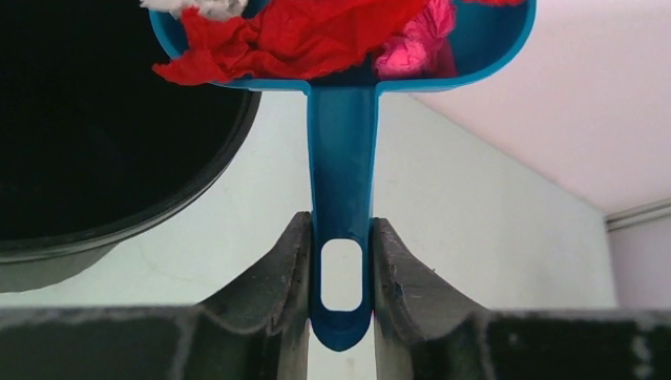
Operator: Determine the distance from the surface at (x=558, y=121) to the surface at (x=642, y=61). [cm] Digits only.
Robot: 16
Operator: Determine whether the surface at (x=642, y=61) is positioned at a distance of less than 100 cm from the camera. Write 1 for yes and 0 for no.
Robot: 1
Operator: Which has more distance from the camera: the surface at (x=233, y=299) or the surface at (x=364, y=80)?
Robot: surface at (x=364, y=80)
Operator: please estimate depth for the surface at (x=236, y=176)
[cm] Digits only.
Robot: 53
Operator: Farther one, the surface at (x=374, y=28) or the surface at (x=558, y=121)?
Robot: surface at (x=558, y=121)
